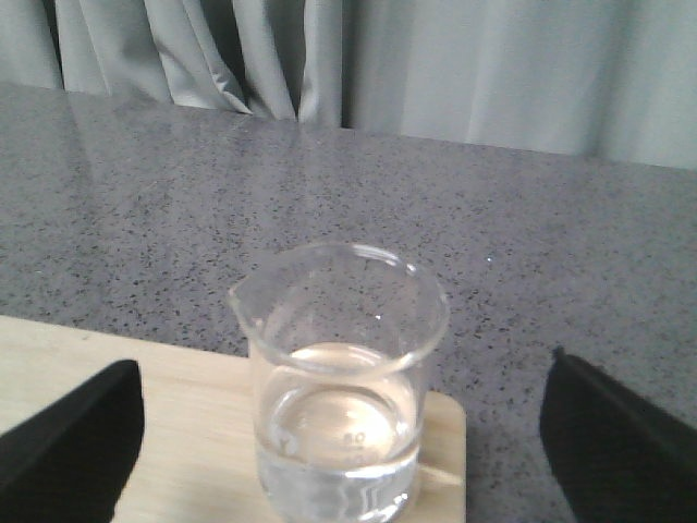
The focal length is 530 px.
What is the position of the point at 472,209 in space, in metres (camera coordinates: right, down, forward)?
(0.077, -0.026, 0.345)

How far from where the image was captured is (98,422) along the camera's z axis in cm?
9.5

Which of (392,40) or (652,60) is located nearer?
(652,60)

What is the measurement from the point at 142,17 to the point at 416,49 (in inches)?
9.82

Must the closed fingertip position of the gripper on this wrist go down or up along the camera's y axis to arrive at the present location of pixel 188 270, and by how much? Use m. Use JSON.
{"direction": "up", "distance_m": 0.021}

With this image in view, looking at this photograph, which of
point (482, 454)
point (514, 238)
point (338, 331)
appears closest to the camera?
point (338, 331)

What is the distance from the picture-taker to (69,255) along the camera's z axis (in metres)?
0.277

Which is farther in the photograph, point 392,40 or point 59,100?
point 59,100

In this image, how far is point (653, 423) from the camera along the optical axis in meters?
0.087

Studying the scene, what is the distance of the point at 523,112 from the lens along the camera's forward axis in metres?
0.435

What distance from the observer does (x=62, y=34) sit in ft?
1.663

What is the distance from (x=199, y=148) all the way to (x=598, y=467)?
1.231 feet

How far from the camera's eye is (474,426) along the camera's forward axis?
0.191 metres

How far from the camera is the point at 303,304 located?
128mm

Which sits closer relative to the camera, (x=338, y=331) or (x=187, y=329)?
(x=338, y=331)

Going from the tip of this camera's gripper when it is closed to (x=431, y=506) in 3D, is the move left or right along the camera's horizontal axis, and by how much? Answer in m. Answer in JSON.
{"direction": "right", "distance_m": 0.021}

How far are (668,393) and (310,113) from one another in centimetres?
35.8

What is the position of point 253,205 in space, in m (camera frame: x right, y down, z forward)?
(-0.063, -0.028, 0.336)

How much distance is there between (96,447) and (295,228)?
8.84 inches

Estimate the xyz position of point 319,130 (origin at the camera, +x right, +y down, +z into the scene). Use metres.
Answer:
(-0.029, -0.104, 0.466)

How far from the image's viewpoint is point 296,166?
1.299 ft

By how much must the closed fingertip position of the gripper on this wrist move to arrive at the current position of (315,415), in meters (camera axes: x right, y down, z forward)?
(-0.009, 0.005, 0.001)

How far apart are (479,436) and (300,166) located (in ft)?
0.847

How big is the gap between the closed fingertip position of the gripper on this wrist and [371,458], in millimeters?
19

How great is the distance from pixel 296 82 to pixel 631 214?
29.3cm

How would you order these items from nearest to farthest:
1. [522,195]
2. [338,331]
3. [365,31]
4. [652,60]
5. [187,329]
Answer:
[338,331], [187,329], [522,195], [652,60], [365,31]

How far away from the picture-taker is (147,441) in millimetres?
158
